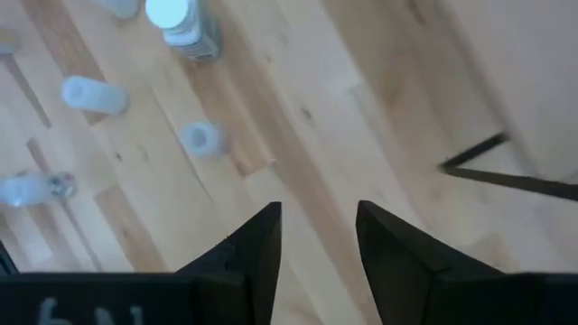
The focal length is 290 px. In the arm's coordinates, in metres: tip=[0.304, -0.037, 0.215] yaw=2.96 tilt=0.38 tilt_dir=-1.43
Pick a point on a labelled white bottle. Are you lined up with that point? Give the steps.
Labelled white bottle: at (91, 95)
Spot straight below the gripper: (326, 181)
Offset right in the picture ≈ -0.233 m
Offset up in the picture ≈ 0.088 m
Picture right, in the arm's axes = (cos(yaw), sin(yaw)) = (cos(2.96), sin(2.96)) = (-0.984, 0.181)
Picture up, in the arm's axes = (-sin(yaw), cos(yaw)) = (-0.181, -0.984)
Move = offset right × picture right + offset up × picture up = -0.233 × (-0.984, 0.181) + 0.088 × (-0.181, -0.984) = (0.213, -0.129) m
Target = tip + move = (0.304, -0.037) + (0.213, -0.129) = (0.517, -0.166) m
Distance to move = √(0.213² + (-0.129)²) = 0.249 m
Lined up (within 0.02 m)? 0.249 ≥ 0.02, so no
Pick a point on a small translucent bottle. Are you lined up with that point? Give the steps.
Small translucent bottle: at (32, 189)
Spot straight below the gripper: (326, 181)
Offset right in the picture ≈ -0.328 m
Offset up in the picture ≈ -0.009 m
Picture right, in the arm's axes = (cos(yaw), sin(yaw)) = (cos(2.96), sin(2.96)) = (-0.984, 0.181)
Picture up, in the arm's axes = (-sin(yaw), cos(yaw)) = (-0.181, -0.984)
Move = offset right × picture right + offset up × picture up = -0.328 × (-0.984, 0.181) + (-0.009) × (-0.181, -0.984) = (0.324, -0.051) m
Target = tip + move = (0.304, -0.037) + (0.324, -0.051) = (0.628, -0.088) m
Distance to move = √(0.324² + (-0.051)²) = 0.328 m
Lined up (within 0.02 m)? 0.328 ≥ 0.02, so no
